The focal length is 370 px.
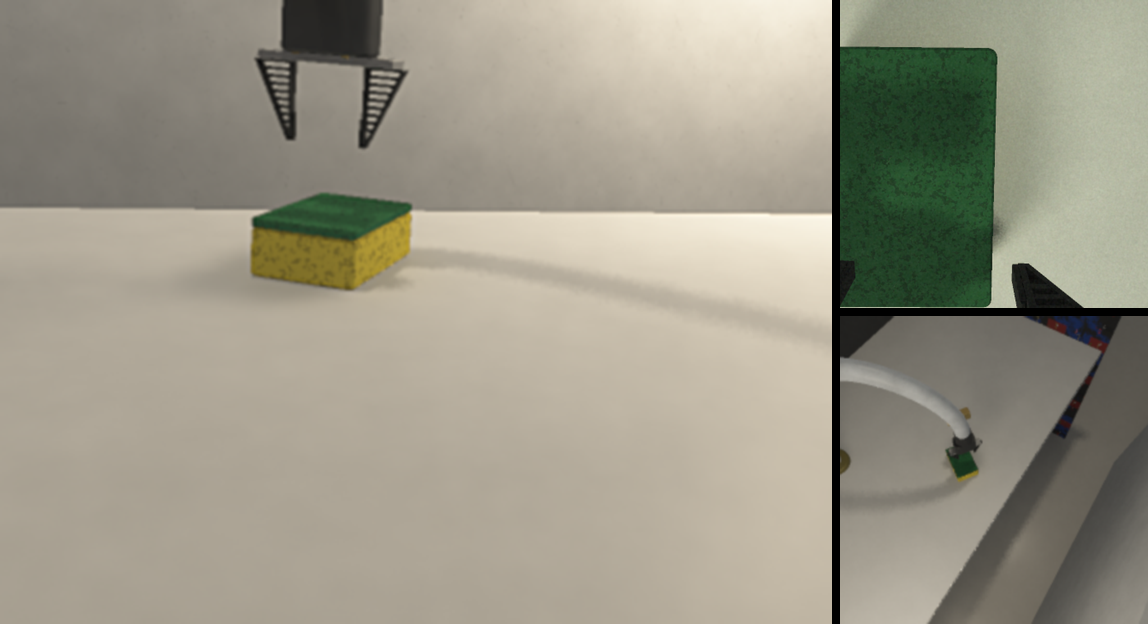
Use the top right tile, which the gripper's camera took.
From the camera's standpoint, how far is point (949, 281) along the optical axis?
0.156 m

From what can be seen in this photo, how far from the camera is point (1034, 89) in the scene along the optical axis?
178 mm

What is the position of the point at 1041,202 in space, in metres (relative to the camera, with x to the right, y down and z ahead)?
(0.024, 0.025, 0.191)

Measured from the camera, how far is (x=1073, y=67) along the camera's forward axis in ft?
0.582

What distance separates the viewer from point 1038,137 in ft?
0.603

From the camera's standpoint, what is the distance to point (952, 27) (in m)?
0.169

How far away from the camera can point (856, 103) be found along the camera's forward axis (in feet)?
0.450

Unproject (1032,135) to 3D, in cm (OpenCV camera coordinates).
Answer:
(1.9, -0.9, 18.3)

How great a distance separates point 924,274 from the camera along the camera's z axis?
0.155 meters

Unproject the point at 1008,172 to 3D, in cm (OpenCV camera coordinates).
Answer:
(0.7, 0.9, 18.7)

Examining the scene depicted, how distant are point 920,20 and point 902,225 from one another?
0.092 metres

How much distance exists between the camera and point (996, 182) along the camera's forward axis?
0.615 ft

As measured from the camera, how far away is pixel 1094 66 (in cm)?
17.8
